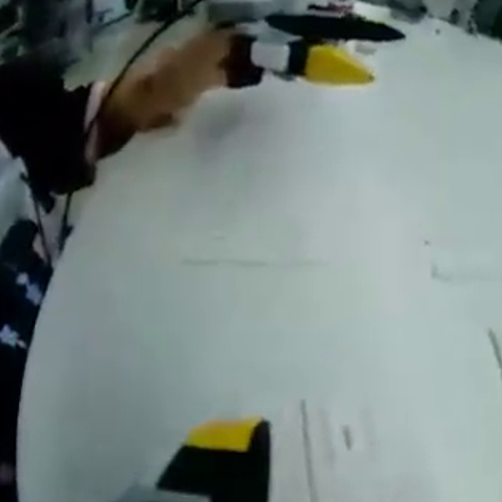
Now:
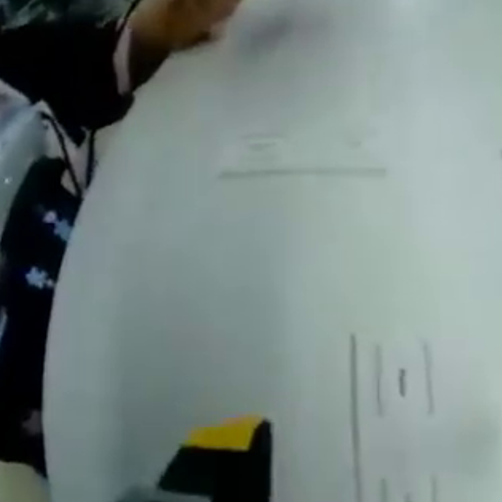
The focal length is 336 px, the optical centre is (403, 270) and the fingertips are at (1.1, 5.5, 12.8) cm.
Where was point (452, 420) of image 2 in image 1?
[395, 467]
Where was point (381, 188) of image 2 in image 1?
[318, 279]
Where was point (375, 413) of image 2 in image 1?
[326, 463]
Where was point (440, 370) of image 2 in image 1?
[380, 427]
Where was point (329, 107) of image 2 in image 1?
[276, 206]
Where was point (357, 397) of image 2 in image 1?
[310, 449]
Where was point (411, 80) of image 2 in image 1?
[349, 183]
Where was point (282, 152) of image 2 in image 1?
[235, 245]
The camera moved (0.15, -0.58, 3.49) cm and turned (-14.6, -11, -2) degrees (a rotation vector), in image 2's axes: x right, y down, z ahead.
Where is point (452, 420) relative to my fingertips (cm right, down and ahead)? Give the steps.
Same point in image 1: (395, 467)
Lens distortion: too large to triangulate
Depth ≈ 13.8 cm
Right of the camera ≈ 2.2 cm
Down from the camera ≈ 6.7 cm
Offset = (right, down, depth) - fingertips = (2.2, 6.7, 13.8) - (1.1, 5.5, 12.8) = (1.1, 1.2, 1.0) cm
Between the fingers? maybe
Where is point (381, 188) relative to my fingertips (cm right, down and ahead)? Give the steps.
Same point in image 1: (318, 279)
Lens distortion: small
With the camera's turn undone = (318, 279) rotated by (14.6, 11, 2) degrees = (384, 191)
Parallax in x = 384 - 381 = 3 px, too small to triangulate
Depth ≈ 18.2 cm
Right of the camera = (x - centre x) * depth / focal length = (381 - 403) * 18.2 / 336 = -1.2 cm
Down from the camera = (y - centre y) * depth / focal length = (188 - 270) * 18.2 / 336 = -4.4 cm
Offset = (right, down, depth) - fingertips = (-1.2, -4.4, 18.2) - (1.1, 5.5, 12.8) = (-2.3, -9.9, 5.4) cm
Between the fingers? no
